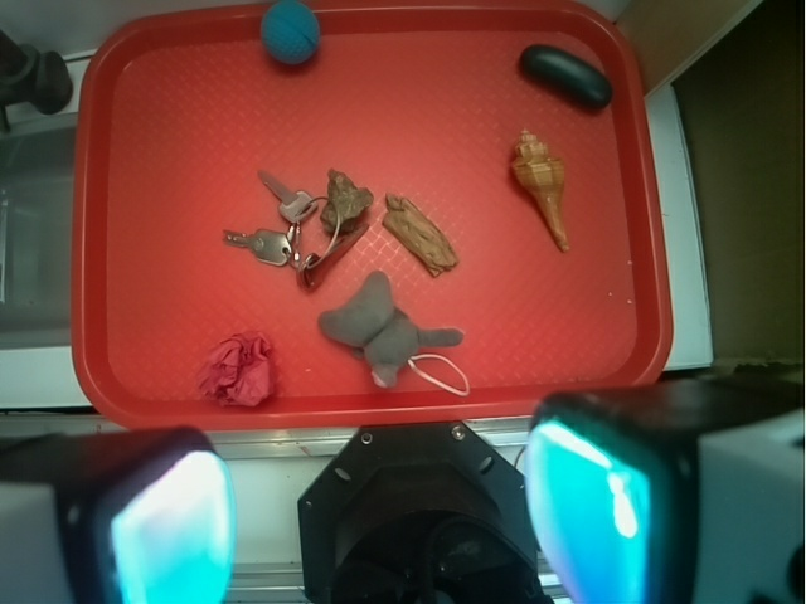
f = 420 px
<question>Right or left: which direction should I push the tan seashell to widen its gap from the photo's centre line? Return JSON.</question>
<answer>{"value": "right"}</answer>
<question>A horizontal line sweeps down the photo from the top edge. Which of the wood chip at (418, 235) or the grey plush animal does it touch first? Return JSON.</question>
<answer>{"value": "the wood chip"}</answer>
<question>Suppose the grey plush animal stays put and the tan seashell gets nudged away from it. Seen from the camera, does the tan seashell slide left or right? Return JSON.</question>
<answer>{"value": "right"}</answer>
<question>Once the picture is rotated 180 degrees, which would have the smaller top-origin y pixel value, the grey plush animal or the wood chip at (418, 235)? Return JSON.</question>
<answer>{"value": "the grey plush animal"}</answer>
